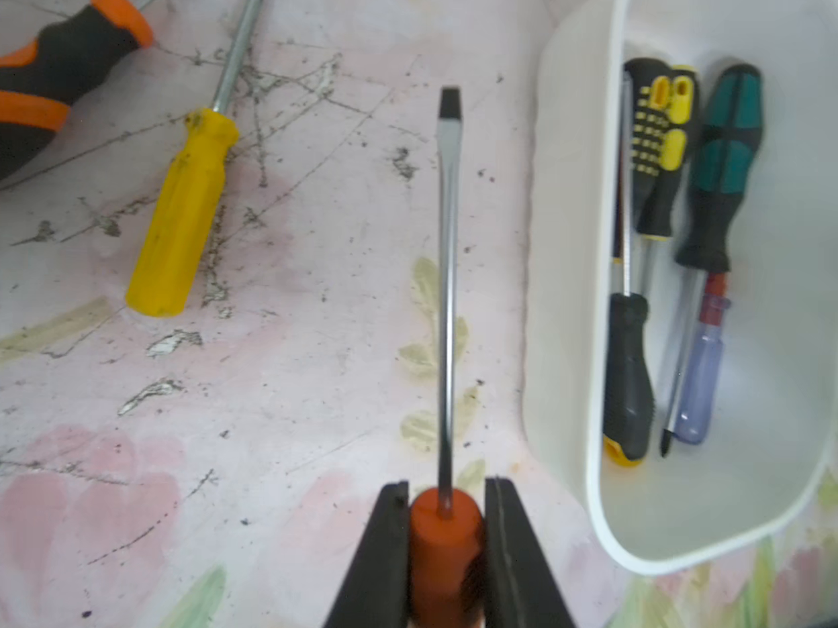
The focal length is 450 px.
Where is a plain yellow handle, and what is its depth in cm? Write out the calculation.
Position in the image: (195, 178)
Edges: (150, 315), (218, 113)
Span in pixels = √((218 - 150)² + (315 - 113)²) = 213 px
Physical span ≈ 6.7 cm
Depth = focal length · physical span / span in pixels = 450 · 6.7 / 213 = 14.2 cm
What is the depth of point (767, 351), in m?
0.26
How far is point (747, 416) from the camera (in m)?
0.26
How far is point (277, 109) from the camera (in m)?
0.18
